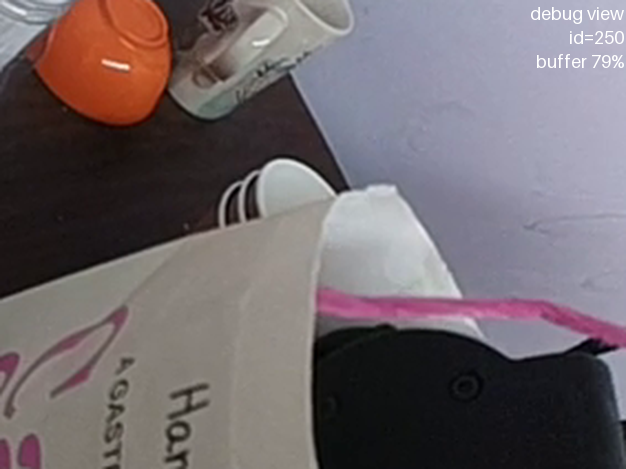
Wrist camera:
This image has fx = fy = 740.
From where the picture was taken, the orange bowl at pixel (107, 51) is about 19.0 in away.
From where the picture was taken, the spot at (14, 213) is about 16.3 in away.
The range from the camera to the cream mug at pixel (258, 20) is 19.2 in.
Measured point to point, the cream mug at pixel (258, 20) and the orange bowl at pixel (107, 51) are 4.0 in apart.
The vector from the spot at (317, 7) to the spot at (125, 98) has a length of 6.8 in.
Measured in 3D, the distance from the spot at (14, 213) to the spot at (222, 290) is 13.4 in.
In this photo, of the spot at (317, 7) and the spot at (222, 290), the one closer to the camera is the spot at (222, 290).
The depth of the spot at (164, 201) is 20.5 in.
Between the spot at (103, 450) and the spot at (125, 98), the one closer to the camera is the spot at (103, 450).
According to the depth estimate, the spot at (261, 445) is 3.7 in from the camera.
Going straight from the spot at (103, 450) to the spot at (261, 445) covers 1.3 in.
